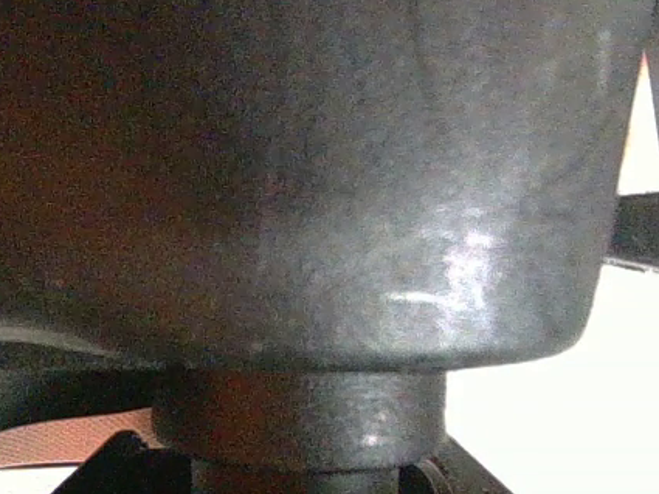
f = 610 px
pixel (596, 211) camera distance (cm) ... 7.2
depth to pixel (644, 369) (cm) ... 30.8
pixel (644, 315) z distance from camera (cm) ... 30.6
depth to pixel (540, 397) (cm) ... 29.4
estimated depth of pixel (213, 231) (cm) ... 5.6
depth reading for pixel (282, 30) (cm) ... 5.4
